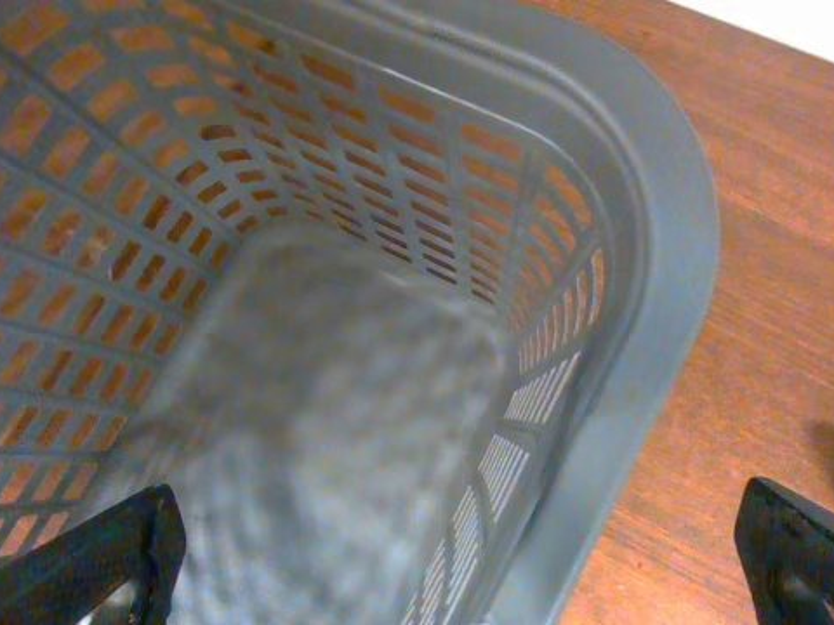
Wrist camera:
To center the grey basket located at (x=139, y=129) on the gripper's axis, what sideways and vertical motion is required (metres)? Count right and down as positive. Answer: (-0.179, -0.028)
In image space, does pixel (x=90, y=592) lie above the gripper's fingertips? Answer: no
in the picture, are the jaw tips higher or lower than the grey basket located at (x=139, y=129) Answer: lower
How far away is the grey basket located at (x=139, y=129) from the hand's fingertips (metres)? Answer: 0.310
